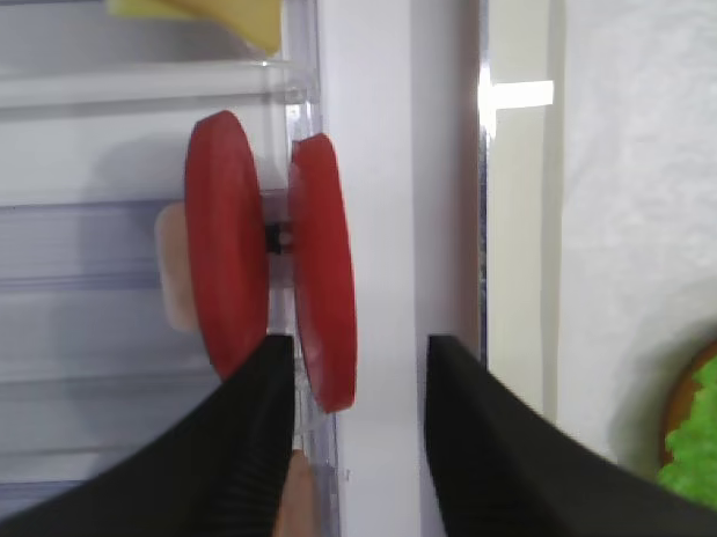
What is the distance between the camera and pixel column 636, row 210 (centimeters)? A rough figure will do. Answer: 22
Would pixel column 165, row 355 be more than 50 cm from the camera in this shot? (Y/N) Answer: N.
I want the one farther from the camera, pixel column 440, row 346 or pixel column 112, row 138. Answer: pixel column 112, row 138
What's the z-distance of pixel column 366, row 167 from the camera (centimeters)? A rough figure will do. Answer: 22
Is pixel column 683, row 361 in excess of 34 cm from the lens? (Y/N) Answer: N.
